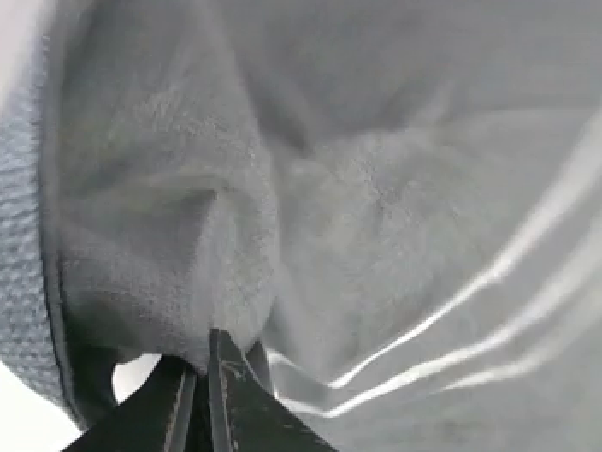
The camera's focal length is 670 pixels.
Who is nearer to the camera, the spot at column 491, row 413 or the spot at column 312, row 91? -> The spot at column 312, row 91 is the nearer one.
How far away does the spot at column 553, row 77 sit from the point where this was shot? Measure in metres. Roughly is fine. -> It's 0.33 meters away.
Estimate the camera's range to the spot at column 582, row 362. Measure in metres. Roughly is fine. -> 0.37 meters, roughly.
